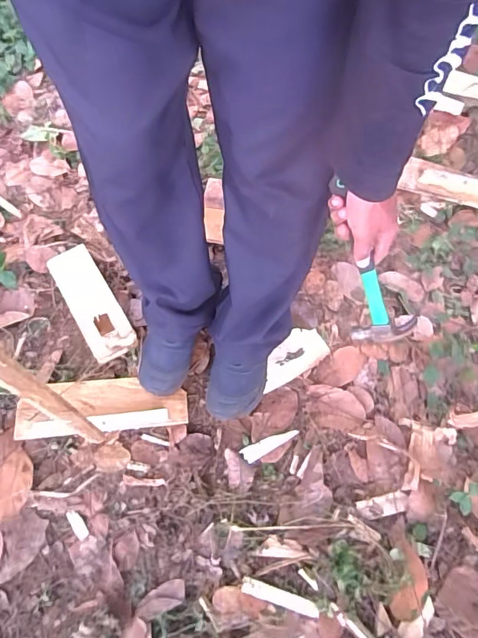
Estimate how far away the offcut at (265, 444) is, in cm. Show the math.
Edges: (243, 458), (298, 431)
Actual size ≈ 11.5 cm
Size in the image = sqrt((298 - 243)^2 + (458 - 431)^2) = 61 px
Focal length ≈ 460 px
Depth = focal length * actual size / size in the image = 460 * 11.5 / 61 = 86.7 cm
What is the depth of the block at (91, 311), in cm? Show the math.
Edges: (63, 252), (120, 356)
Actual size ≈ 25.7 cm
Size in the image = sqrt((120 - 63)^2 + (356 - 252)^2) = 119 px
Depth = focal length * actual size / size in the image = 460 * 25.7 / 119 = 99.3 cm
